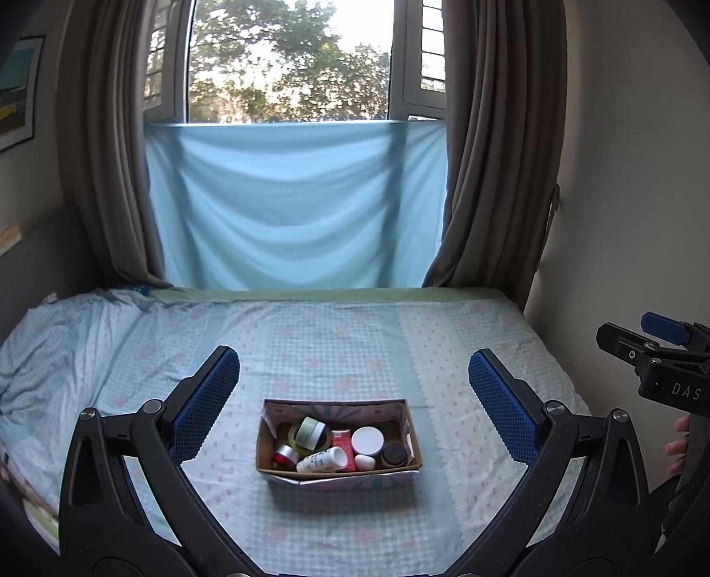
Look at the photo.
what depth is the bed at <444, 337> at
Measure in millimeters. Format: JSON
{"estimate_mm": 820}
Depth estimate for the cardboard box at <337, 475>, please. Measure in millimeters. Format: JSON
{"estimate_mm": 390}
For this image, determine the depth of the surface at <395, 174>. Measure in millimeters. Format: JSON
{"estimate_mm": 1025}
Of the surface at <507, 77> and the surface at <169, 258>, which has the smaller depth? Format: JSON
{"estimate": "surface at <507, 77>"}
What's the range from the camera to the surface at <422, 234>? Measure in millimeters. Format: JSON
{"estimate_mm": 1171}
depth of the surface at <517, 107>
Measure in millimeters. Format: JSON
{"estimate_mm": 688}
what is distance of the surface at <132, 372> to the camera
Measure in millimeters. Format: JSON
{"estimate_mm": 591}
Find the distance between the bed at <444, 337> and the cardboard box at <337, 475>. Measure in millimeters. Format: JSON
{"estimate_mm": 555}
